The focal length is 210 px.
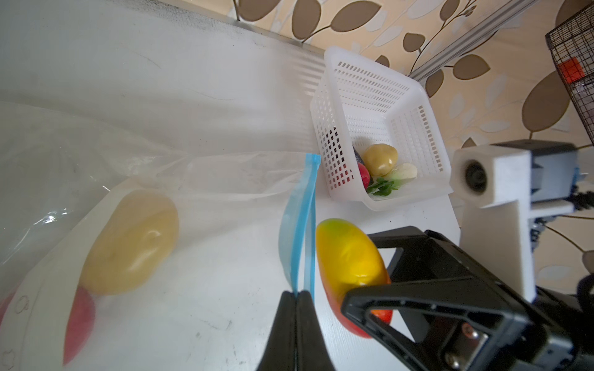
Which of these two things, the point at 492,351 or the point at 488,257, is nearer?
the point at 492,351

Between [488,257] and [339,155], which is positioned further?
[339,155]

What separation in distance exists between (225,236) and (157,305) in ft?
0.31

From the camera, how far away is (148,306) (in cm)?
21.7

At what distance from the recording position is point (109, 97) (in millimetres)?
246

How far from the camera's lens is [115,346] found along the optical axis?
19.8 cm

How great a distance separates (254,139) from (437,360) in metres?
0.31

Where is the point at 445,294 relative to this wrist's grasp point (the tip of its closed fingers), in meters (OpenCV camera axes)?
(0.083, 0.006, 0.020)

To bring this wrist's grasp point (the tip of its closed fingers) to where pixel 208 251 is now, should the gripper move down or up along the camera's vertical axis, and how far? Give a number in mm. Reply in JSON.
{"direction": "down", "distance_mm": 27}

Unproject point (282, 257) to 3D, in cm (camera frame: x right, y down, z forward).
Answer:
(-0.7, 3.4, 10.4)

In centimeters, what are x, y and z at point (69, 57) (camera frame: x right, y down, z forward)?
(-25.9, -13.6, 23.5)

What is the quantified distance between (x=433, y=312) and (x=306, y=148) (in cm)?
31.9

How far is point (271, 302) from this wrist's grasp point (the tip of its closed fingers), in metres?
0.22

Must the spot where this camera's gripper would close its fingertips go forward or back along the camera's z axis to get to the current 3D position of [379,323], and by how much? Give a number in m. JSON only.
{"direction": "forward", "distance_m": 0.027}

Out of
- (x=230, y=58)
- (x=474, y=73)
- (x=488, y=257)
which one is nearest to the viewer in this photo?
(x=488, y=257)

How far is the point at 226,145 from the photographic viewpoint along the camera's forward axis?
12.22 inches

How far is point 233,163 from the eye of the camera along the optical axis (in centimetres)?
30.9

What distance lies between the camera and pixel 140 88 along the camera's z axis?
267 millimetres

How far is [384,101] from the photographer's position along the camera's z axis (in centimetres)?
52.0

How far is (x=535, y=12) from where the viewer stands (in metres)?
0.55

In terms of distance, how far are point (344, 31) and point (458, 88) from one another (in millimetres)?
475

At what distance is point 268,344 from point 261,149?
29.8 centimetres

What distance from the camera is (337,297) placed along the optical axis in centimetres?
12.7

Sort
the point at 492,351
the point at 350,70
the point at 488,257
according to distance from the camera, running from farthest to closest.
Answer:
the point at 350,70, the point at 488,257, the point at 492,351

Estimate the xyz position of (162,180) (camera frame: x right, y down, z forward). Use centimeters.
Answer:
(-16.4, -0.6, 25.3)

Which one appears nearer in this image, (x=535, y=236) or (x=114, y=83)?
(x=535, y=236)

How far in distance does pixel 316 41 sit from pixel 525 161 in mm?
521
